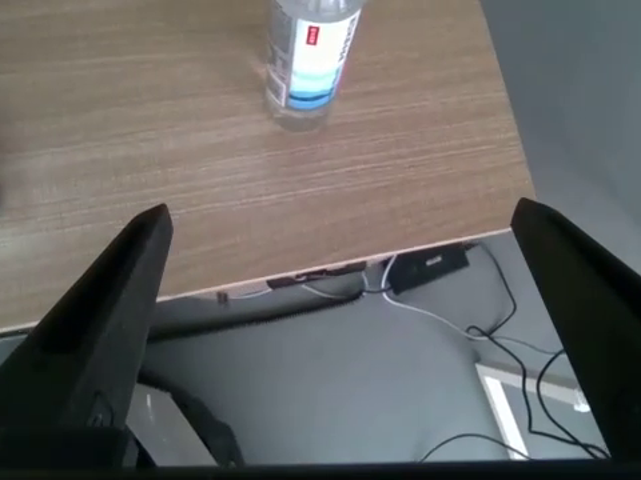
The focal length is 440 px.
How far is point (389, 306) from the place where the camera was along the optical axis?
108.7 centimetres

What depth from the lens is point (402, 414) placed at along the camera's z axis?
1040 millimetres

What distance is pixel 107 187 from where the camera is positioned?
0.326 m

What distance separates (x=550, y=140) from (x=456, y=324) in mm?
611

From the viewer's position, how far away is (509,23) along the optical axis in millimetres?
1293

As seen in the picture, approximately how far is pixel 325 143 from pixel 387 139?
0.053m

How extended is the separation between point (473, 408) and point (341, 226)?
0.909 m

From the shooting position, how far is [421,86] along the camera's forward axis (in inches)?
14.65

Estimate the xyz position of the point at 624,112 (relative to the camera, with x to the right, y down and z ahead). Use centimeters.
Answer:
(89.6, -37.7, 129.3)

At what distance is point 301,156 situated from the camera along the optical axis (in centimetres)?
34.9

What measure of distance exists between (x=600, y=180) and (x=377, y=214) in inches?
46.13

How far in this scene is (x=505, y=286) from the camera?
1.142m

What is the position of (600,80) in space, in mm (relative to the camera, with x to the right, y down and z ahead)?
(834, -477, 1304)

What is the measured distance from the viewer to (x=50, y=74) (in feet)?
1.097

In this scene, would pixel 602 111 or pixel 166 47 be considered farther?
pixel 602 111

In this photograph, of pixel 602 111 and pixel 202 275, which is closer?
pixel 202 275

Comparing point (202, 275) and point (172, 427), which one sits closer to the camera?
point (202, 275)
